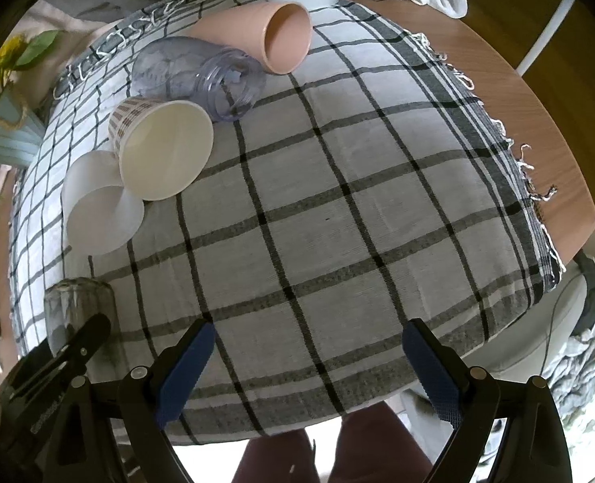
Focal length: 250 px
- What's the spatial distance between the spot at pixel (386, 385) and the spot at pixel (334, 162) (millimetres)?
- 156 mm
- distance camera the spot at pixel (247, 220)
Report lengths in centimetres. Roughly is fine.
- 16 cm
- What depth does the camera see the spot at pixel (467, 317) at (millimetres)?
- 136 mm
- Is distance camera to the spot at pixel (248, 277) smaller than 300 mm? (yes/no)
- yes
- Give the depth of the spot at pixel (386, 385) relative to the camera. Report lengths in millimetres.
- 133 mm
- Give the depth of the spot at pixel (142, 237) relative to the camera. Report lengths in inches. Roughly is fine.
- 7 in
